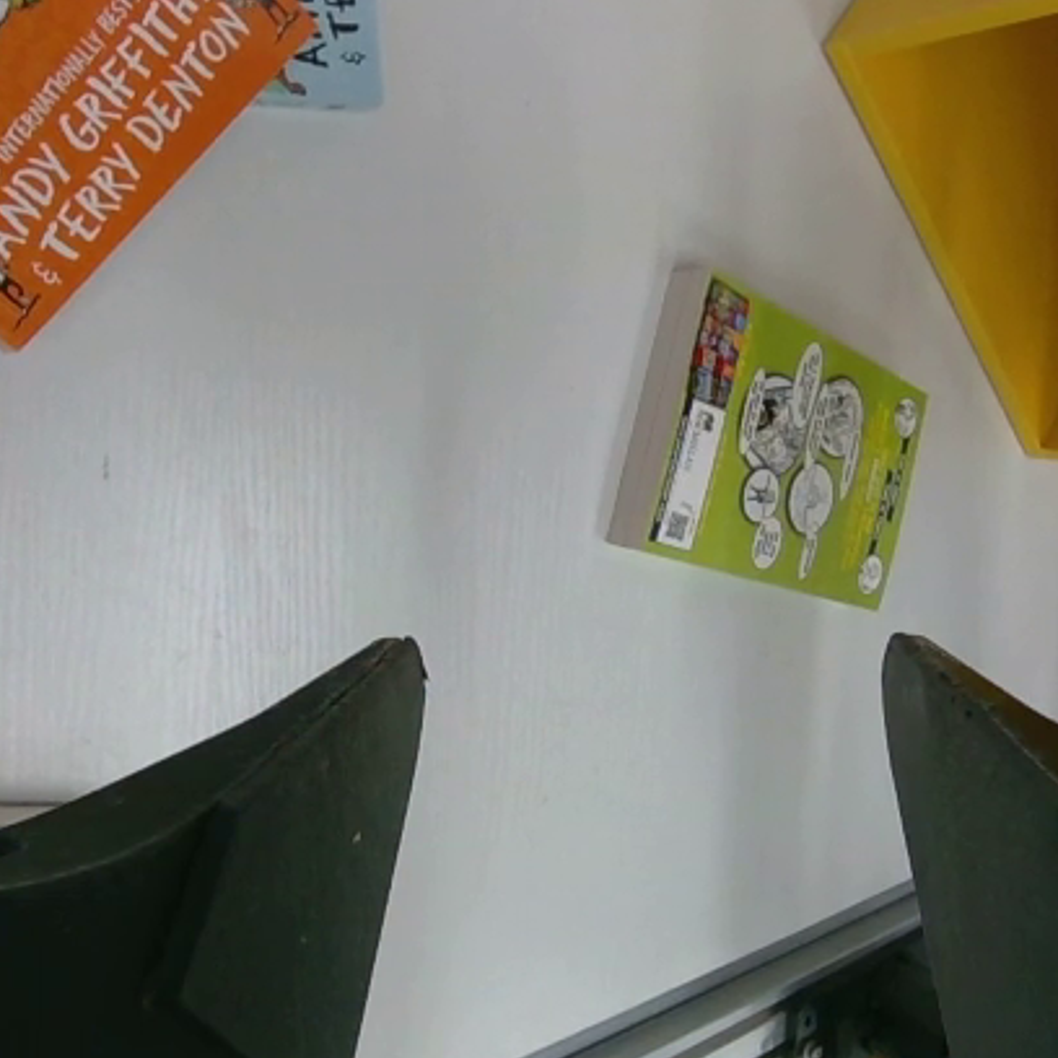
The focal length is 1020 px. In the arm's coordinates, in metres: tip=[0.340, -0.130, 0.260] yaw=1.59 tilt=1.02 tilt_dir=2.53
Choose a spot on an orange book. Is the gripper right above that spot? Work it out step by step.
Orange book: at (16, 76)
Where the gripper would land: (134, 533)
Offset right in the image ≈ -0.036 m
Offset up in the image ≈ 0.123 m
Image right, in the arm's axes = (cos(yaw), sin(yaw)) = (cos(1.59), sin(1.59)) = (-0.019, 1.000)
Image up, in the arm's axes = (-sin(yaw), cos(yaw)) = (-1.000, -0.019)
Move = offset right × image right + offset up × image up = -0.036 × (-0.019, 1.000) + 0.123 × (-1.000, -0.019) = (-0.122, -0.038) m
New position = tip + move = (0.340, -0.130) + (-0.122, -0.038) = (0.218, -0.168) m
Length of the move = √((-0.122)² + (-0.038)²) = 0.128 m
Lined up (within 0.02 m)? 0.128 ≥ 0.02, so no
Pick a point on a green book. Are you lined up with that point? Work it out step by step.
Green book: at (776, 439)
Where the gripper would land: (134, 533)
Offset right in the image ≈ 0.290 m
Offset up in the image ≈ 0.025 m
Image right, in the arm's axes = (cos(yaw), sin(yaw)) = (cos(1.59), sin(1.59)) = (-0.019, 1.000)
Image up, in the arm's axes = (-sin(yaw), cos(yaw)) = (-1.000, -0.019)
Move = offset right × image right + offset up × image up = 0.290 × (-0.019, 1.000) + 0.025 × (-1.000, -0.019) = (-0.031, 0.290) m
New position = tip + move = (0.340, -0.130) + (-0.031, 0.290) = (0.309, 0.160) m
Length of the move = √((-0.031)² + 0.290²) = 0.292 m
Lined up (within 0.02 m)? 0.292 ≥ 0.02, so no
